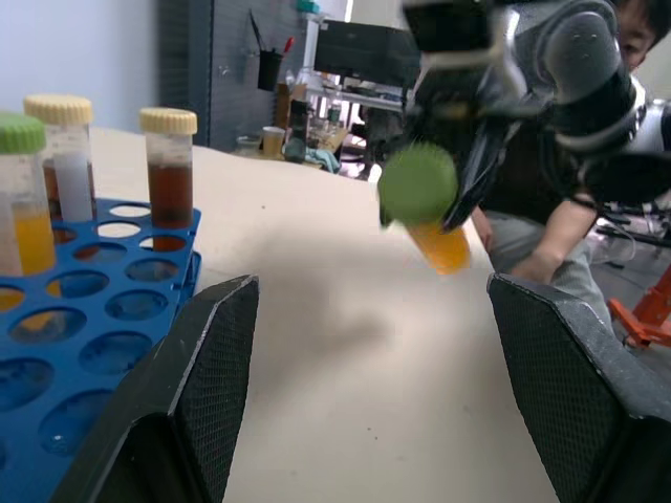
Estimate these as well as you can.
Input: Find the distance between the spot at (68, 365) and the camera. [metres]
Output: 0.160 metres.
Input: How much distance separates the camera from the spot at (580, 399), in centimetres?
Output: 6.5 centimetres.
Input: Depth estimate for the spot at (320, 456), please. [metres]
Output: 0.195 metres.
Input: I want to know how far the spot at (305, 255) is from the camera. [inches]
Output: 15.0 inches.
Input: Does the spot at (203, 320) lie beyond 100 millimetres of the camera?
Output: Nope.
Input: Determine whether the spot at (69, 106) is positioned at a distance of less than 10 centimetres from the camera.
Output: Nope.
